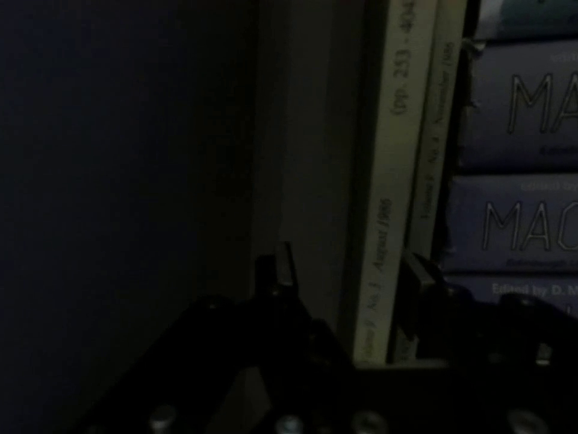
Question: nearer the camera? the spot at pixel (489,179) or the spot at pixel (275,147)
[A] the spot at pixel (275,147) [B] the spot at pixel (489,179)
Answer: [B]

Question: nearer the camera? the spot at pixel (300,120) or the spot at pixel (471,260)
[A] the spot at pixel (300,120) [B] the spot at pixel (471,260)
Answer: [B]

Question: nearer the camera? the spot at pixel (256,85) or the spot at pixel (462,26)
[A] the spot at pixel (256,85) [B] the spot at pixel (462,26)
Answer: [B]

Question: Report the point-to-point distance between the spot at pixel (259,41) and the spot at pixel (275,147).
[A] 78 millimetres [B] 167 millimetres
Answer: [A]

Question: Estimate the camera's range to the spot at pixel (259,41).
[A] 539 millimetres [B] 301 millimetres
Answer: [B]

